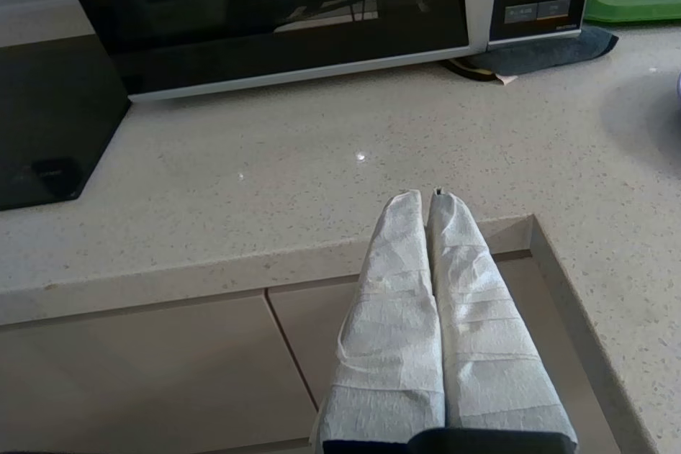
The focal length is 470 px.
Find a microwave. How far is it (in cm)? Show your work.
Location: (204, 32)
Endpoints: (98, 36), (556, 36)
Span in the image = 556 - 98 = 458 px
True span ≈ 46.7 cm
Depth = focal length · true span / span in the image = 470 · 46.7 / 458 = 47.9 cm
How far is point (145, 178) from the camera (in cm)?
43.9
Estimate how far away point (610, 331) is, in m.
0.278
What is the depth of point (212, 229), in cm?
37.8
